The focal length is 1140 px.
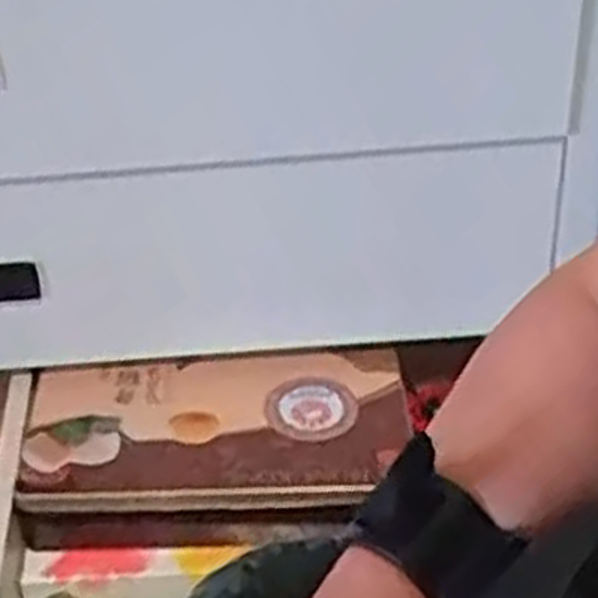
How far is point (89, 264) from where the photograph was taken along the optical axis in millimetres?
991

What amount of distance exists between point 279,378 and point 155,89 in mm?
298

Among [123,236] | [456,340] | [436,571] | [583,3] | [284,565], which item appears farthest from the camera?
[456,340]

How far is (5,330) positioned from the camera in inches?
40.43

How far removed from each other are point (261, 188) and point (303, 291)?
0.11m

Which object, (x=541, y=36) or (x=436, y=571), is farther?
(x=541, y=36)

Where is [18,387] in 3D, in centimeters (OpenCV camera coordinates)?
(-26.1, 8.3, 104.8)

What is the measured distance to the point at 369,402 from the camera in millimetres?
1021

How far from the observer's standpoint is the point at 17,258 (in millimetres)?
992

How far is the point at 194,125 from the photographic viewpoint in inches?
36.23

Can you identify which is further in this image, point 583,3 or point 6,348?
point 6,348

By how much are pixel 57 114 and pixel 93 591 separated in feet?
1.28

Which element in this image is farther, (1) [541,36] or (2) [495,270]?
(2) [495,270]

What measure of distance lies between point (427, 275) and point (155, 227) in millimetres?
247

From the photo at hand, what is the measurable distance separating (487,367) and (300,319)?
0.61m

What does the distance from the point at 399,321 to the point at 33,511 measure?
36.6 cm

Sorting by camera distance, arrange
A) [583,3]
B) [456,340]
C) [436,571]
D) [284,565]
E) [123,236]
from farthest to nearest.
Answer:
1. [456,340]
2. [123,236]
3. [583,3]
4. [284,565]
5. [436,571]

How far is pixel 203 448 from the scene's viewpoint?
3.217ft

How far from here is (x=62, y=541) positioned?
3.164 ft

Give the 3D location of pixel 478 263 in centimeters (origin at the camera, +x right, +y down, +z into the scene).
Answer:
(15.9, -3.2, 102.3)

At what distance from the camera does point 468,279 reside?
40.63 inches

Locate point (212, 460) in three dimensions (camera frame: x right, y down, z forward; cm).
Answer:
(-7.4, 13.7, 96.9)

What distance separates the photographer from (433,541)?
375 millimetres
